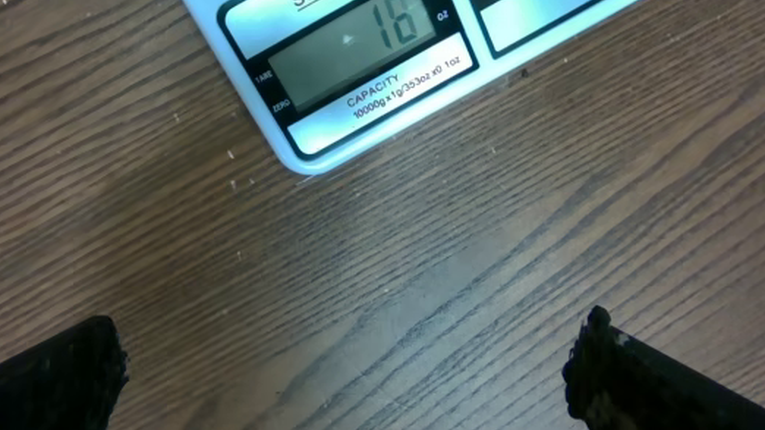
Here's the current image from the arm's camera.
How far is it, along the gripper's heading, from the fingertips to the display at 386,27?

3.3 in.

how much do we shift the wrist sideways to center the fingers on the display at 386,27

0.4 in right.

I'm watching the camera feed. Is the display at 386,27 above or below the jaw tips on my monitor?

Above.

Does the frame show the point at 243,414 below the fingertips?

Yes.

